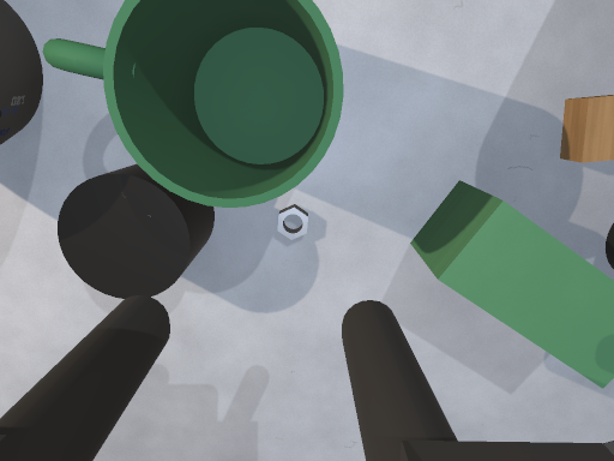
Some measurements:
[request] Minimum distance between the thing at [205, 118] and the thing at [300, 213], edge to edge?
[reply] approx. 2.2 centimetres
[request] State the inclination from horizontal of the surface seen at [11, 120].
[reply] approx. 77°
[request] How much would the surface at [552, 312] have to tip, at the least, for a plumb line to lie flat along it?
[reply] approx. 90°
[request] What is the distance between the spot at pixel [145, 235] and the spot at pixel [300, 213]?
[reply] approx. 7.8 centimetres
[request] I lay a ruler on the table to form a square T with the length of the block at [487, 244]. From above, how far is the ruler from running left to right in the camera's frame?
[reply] approx. 58°
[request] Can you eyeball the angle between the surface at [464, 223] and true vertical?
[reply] approx. 0°
